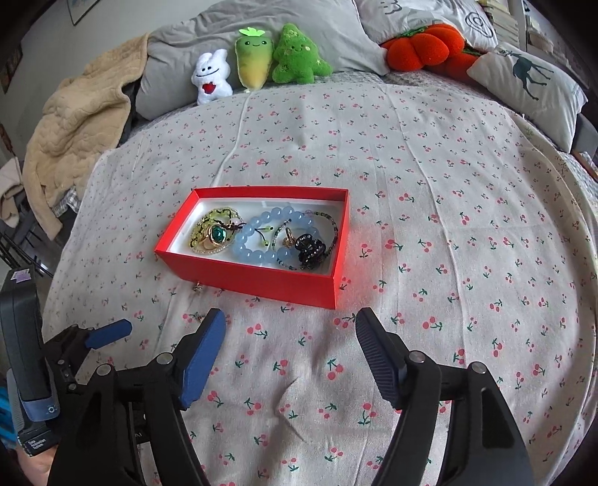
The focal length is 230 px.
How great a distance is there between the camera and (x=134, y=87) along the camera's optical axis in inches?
23.45

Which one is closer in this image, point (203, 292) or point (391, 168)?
point (203, 292)

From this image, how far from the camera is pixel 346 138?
13.16 inches

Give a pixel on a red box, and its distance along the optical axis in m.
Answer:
[261, 279], 0.183 m

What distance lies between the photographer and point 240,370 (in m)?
0.18

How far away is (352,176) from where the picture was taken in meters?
0.28

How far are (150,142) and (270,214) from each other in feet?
1.56

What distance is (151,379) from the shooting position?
6.2 centimetres

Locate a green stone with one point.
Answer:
[215, 235]

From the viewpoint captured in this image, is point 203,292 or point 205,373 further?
point 203,292

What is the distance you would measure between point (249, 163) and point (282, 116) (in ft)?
0.46

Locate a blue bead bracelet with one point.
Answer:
(258,235)

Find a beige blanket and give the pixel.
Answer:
(75, 123)

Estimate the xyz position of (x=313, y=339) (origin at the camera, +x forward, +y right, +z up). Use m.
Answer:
(0.185, 0.017, -0.074)

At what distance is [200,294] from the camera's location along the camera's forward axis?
0.23 m

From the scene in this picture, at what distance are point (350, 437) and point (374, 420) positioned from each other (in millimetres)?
21

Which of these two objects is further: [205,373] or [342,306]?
[342,306]

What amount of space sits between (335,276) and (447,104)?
1.482 ft

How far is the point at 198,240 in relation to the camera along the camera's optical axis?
0.686 feet

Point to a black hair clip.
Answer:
[310,248]

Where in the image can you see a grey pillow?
(269, 26)

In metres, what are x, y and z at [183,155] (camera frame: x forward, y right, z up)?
(0.408, -0.226, 0.202)

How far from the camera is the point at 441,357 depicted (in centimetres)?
14.7
